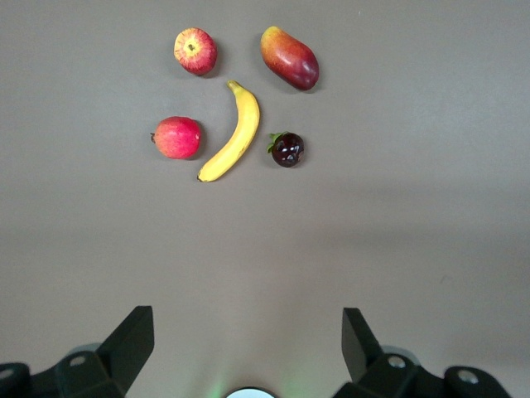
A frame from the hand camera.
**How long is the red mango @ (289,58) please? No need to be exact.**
The overall length of the red mango @ (289,58) works out to 11 centimeters.

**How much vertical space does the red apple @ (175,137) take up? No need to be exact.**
As it sits, the red apple @ (175,137) is 7 centimeters tall.

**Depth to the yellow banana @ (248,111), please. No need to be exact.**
In camera coordinates, the yellow banana @ (248,111) has a depth of 56 centimeters.

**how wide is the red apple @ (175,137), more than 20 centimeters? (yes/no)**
No

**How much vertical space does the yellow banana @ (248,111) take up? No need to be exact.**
The yellow banana @ (248,111) stands 4 centimeters high.

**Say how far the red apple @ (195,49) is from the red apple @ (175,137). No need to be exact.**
Between the red apple @ (195,49) and the red apple @ (175,137), the distance is 15 centimeters.

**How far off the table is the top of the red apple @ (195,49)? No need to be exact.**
Measured up from the table, the highest point of the red apple @ (195,49) is at 6 centimeters.

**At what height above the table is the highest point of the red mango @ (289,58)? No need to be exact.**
The top of the red mango @ (289,58) is 6 centimeters above the table.

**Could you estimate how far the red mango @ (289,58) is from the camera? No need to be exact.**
The red mango @ (289,58) appears at a camera distance of 52 centimeters.

